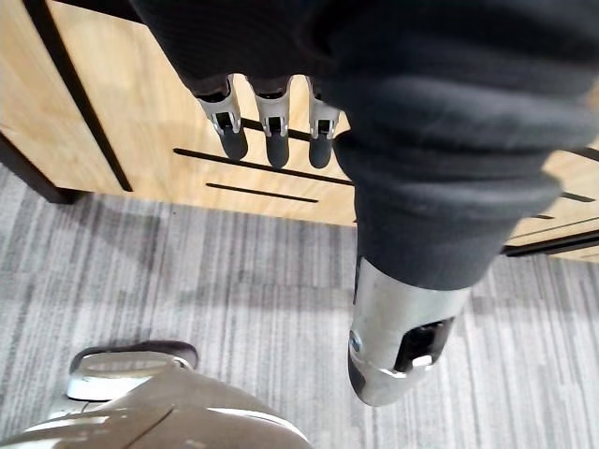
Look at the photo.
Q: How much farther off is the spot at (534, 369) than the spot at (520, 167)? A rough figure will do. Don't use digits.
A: thirty-four inches
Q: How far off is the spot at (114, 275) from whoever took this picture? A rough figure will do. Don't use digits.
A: twenty-six inches
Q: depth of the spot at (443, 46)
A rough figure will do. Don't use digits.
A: two inches
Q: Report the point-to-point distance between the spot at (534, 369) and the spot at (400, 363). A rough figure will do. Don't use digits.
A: forty-six inches
